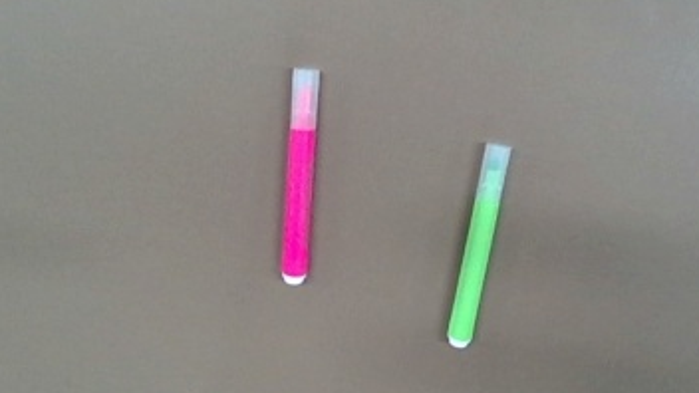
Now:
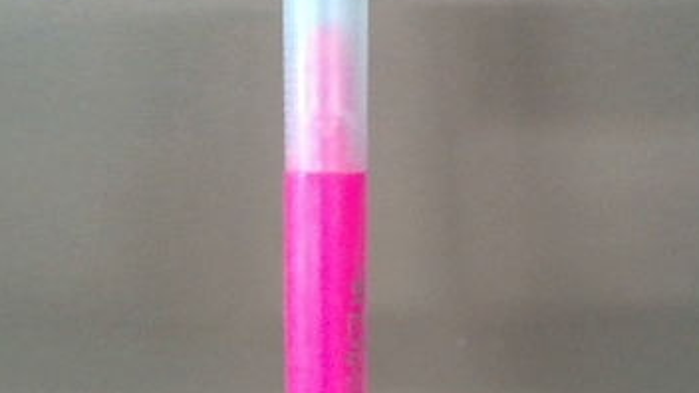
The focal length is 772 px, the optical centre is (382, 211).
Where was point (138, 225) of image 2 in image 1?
[153, 137]
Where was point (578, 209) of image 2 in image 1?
[366, 170]
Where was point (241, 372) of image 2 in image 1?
[185, 225]
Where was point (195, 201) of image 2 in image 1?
[186, 130]
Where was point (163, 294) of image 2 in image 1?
[155, 175]
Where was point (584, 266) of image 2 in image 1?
[364, 198]
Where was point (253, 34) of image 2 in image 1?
[236, 58]
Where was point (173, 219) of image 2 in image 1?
[172, 137]
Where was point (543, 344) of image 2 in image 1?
[339, 234]
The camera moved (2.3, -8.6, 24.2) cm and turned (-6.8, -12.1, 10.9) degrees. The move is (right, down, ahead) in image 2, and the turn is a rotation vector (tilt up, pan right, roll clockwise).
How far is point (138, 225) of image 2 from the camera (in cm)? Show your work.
In image 1: (153, 137)
Lens distortion: small
Corrected for the turn = (153, 137) rotated by (6.8, 12.1, -10.9) degrees = (301, 77)
Disparity in x = 301 − 138 = 163 px
Pixels from centre = 301 − 382 = -81 px
Depth = (focal length × move right − pixels from centre × move ahead) ÷ disparity = (772 × 2.3 − (-81) × 24.2) ÷ 163 = (1775.6 − (-1960.2)) ÷ 163 = 3735.8 ÷ 163 = 22.9 cm
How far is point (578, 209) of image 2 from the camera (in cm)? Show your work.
In image 1: (366, 170)
Lens distortion: small
Corrected for the turn = (366, 170) rotated by (6.8, 12.1, -10.9) degrees = (514, 64)
Disparity in y = 64 − 209 = -145 px
Pixels from centre = 64 − 211 = -147 px
Depth = (focal length × move down − pixels from centre × move ahead) ÷ disparity = (772 × (-8.6) − (-147) × 24.2) ÷ (-145) = (-6639.2 − (-3557.4)) ÷ (-145) = -3081.8 ÷ (-145) = 21.3 cm
